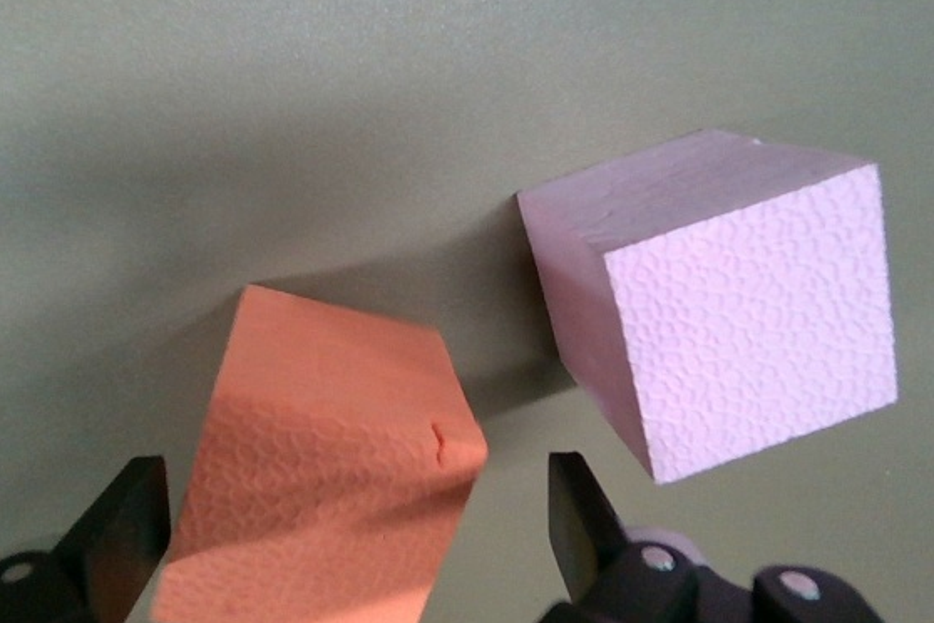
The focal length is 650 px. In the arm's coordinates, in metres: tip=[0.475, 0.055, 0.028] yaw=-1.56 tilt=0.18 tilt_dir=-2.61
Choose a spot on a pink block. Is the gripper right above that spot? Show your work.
Pink block: pixel (712, 262)
Spot straight below the gripper: (359, 462)
Offset right in the image ≈ 0.073 m
Offset up in the image ≈ 0.059 m
Image right, in the arm's axes = (cos(yaw), sin(yaw)) = (cos(-1.56), sin(-1.56)) = (0.011, -1.000)
Image up, in the arm's axes = (-sin(yaw), cos(yaw)) = (1.000, 0.011)
Move = offset right × image right + offset up × image up = 0.073 × (0.011, -1.000) + 0.059 × (1.000, 0.011) = (0.060, -0.072) m
Goal = tip + move = (0.475, 0.055) + (0.060, -0.072) = (0.535, -0.017) m
Distance to move = √(0.060² + (-0.072)²) = 0.094 m
Lined up (within 0.02 m)? 0.094 ≥ 0.02, so no
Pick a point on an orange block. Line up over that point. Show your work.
Orange block: pixel (343, 449)
Spot straight below the gripper: (359, 462)
Offset right in the image ≈ -0.003 m
Offset up in the image ≈ 0.024 m
Image right, in the arm's axes = (cos(yaw), sin(yaw)) = (cos(-1.56), sin(-1.56)) = (0.011, -1.000)
Image up, in the arm's axes = (-sin(yaw), cos(yaw)) = (1.000, 0.011)
Move = offset right × image right + offset up × image up = -0.003 × (0.011, -1.000) + 0.024 × (1.000, 0.011) = (0.024, 0.003) m
Goal = tip + move = (0.475, 0.055) + (0.024, 0.003) = (0.499, 0.058) m
Distance to move = √(0.024² + 0.003²) = 0.024 m
Already lined up (within 0.02 m)? 0.024 ≥ 0.02, so no
